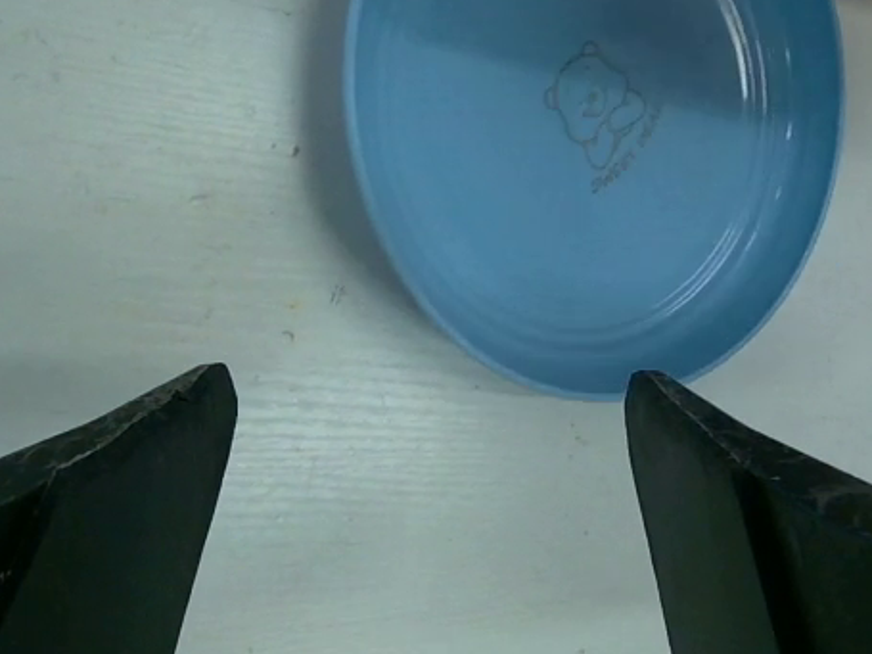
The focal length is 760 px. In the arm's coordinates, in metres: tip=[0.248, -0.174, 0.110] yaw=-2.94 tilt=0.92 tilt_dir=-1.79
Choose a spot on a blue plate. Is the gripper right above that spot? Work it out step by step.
Blue plate: at (593, 68)
Spot straight below the gripper: (296, 335)
Offset right in the image ≈ 0.104 m
Offset up in the image ≈ 0.089 m
Image right, in the arm's axes = (cos(yaw), sin(yaw)) = (cos(-2.94), sin(-2.94)) = (-0.980, -0.200)
Image up, in the arm's axes = (-sin(yaw), cos(yaw)) = (0.200, -0.980)
Move = offset right · image right + offset up · image up = 0.104 · (-0.980, -0.200) + 0.089 · (0.200, -0.980) = (-0.084, -0.108) m
Target = tip + move = (0.248, -0.174) + (-0.084, -0.108) = (0.164, -0.282) m
Distance to move = √((-0.084)² + (-0.108)²) = 0.137 m
Lined up (within 0.02 m)? 0.137 ≥ 0.02, so no
